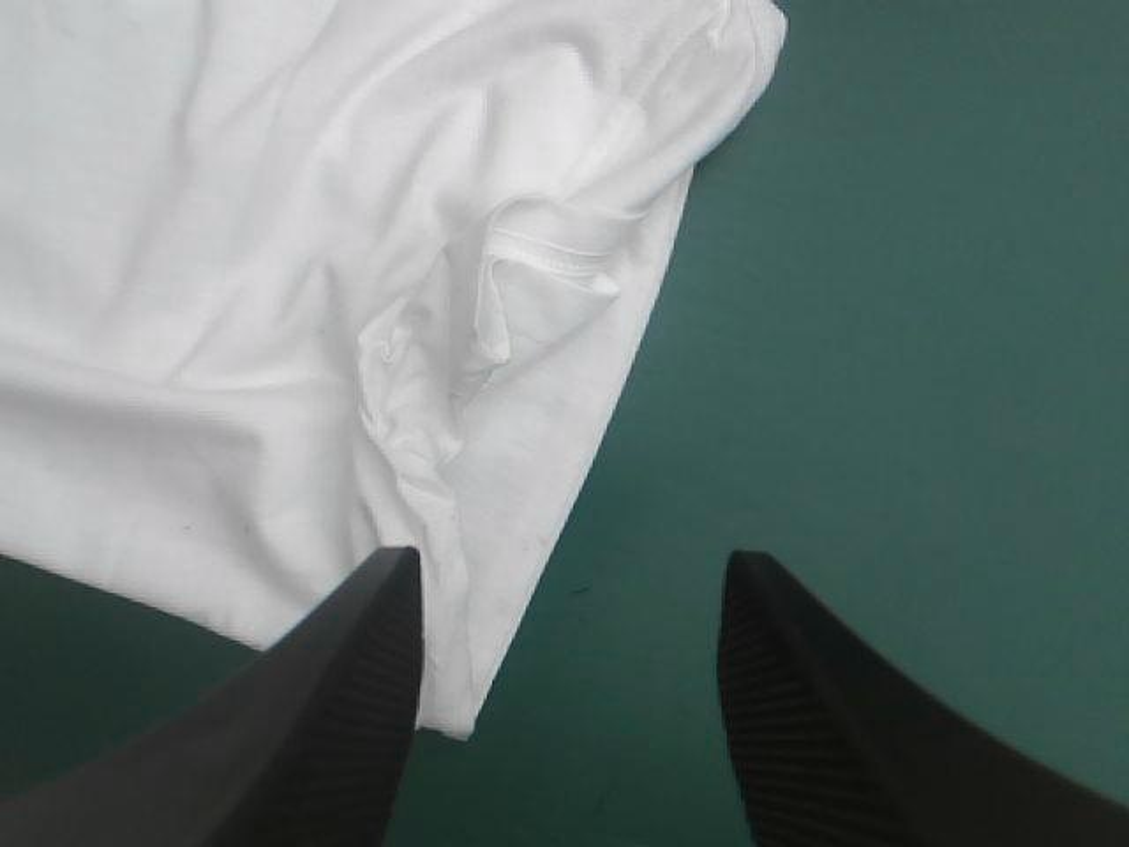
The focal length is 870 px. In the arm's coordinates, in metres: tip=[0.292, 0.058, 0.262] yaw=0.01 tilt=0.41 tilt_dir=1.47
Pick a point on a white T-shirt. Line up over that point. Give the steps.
White T-shirt: at (336, 251)
Spot straight below the gripper: (538, 498)
Error right in the image ≈ -0.070 m
Error up in the image ≈ 0.082 m
Image right, in the arm's axes = (cos(yaw), sin(yaw)) = (cos(0.01), sin(0.01)) = (1.000, 0.010)
Image up, in the arm's axes = (-sin(yaw), cos(yaw)) = (-0.010, 1.000)
Move = error right × image right + error up × image up = -0.070 × (1.000, 0.010) + 0.082 × (-0.010, 1.000) = (-0.071, 0.081) m
New position = tip + move = (0.292, 0.058) + (-0.071, 0.081) = (0.221, 0.139) m
Distance to move = √((-0.071)² + 0.081²) = 0.108 m
Lined up before the move (within 0.02 m)? 0.108 ≥ 0.02, so no
